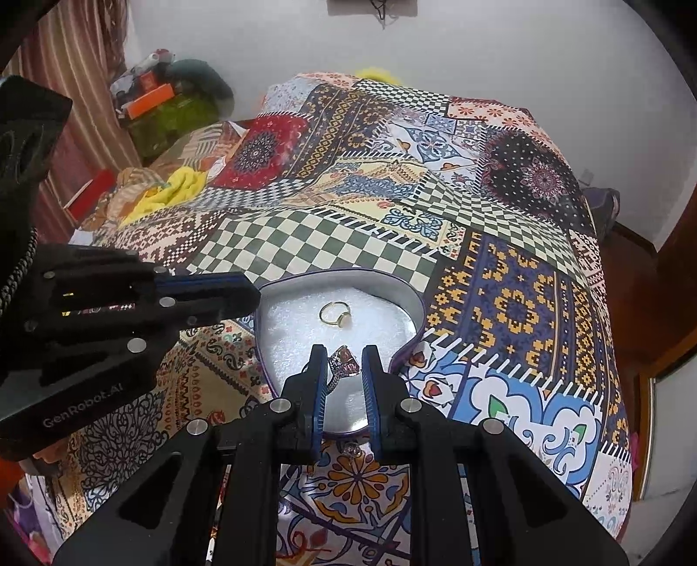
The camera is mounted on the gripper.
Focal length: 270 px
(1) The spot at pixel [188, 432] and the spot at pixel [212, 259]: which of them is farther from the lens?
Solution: The spot at pixel [212, 259], by depth.
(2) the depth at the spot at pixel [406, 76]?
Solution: Its depth is about 958 mm.
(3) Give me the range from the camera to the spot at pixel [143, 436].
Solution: The camera is 127 mm from the spot at pixel [143, 436].
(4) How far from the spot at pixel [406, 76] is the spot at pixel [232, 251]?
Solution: The distance is about 1288 mm.
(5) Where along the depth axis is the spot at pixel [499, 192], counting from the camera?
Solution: Its depth is about 382 mm.
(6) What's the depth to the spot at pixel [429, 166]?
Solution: Estimated at 414 mm.
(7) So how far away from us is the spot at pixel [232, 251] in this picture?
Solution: Roughly 219 mm.
